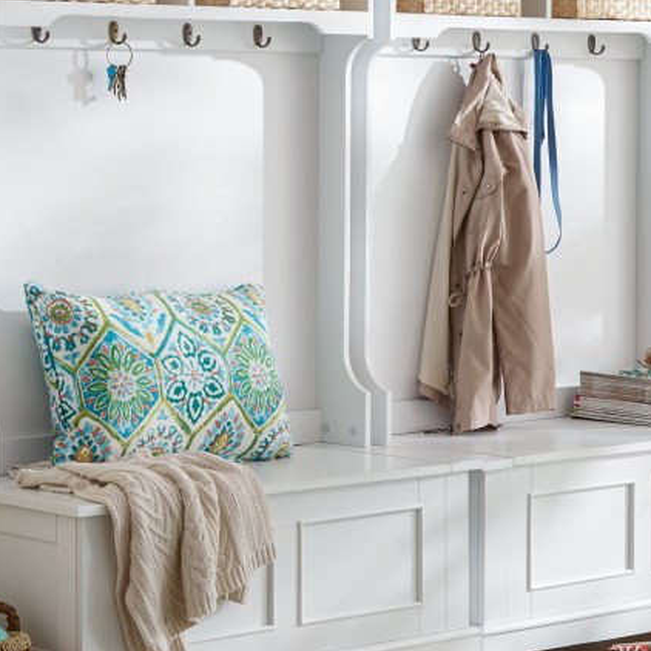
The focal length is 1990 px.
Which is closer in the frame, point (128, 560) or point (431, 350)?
point (128, 560)

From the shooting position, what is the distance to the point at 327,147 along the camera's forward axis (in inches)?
178

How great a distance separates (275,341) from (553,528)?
756 mm

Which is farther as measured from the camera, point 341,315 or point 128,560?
point 341,315

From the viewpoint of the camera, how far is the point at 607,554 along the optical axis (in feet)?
14.9

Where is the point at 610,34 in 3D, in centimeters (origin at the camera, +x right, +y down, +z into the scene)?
(72, -74, 504)

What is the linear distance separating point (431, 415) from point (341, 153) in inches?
28.5

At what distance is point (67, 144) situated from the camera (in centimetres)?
418

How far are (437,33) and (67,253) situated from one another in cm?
101

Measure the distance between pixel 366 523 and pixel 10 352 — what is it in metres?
0.81

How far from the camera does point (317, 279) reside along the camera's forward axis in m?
4.60

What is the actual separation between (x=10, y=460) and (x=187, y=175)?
2.44 feet

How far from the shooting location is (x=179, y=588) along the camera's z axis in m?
3.78

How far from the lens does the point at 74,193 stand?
4.20 metres

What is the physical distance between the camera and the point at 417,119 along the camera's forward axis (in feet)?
15.6

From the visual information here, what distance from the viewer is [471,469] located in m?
4.30

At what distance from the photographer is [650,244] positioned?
16.9 feet

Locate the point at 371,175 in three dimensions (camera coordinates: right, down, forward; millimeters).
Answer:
(105, -347, 4596)

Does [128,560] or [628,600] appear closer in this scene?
[128,560]

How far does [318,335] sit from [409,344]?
0.28 meters

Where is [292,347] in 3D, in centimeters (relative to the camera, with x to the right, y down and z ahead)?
(-8, 5, 458)
